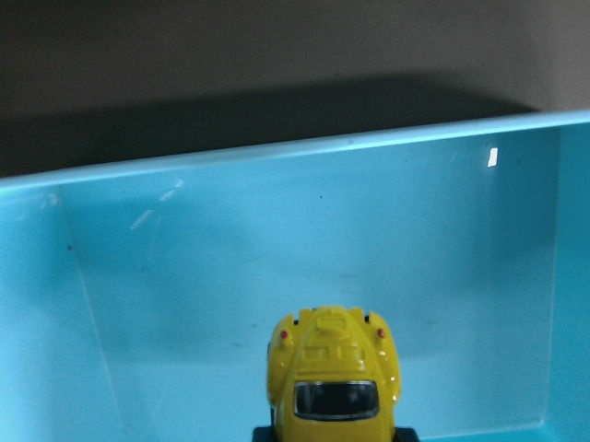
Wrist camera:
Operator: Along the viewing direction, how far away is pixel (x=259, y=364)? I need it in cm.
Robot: 28.4 cm.
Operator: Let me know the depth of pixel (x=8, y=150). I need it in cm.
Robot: 24.6 cm.
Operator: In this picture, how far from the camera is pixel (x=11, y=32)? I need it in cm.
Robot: 23.0 cm.
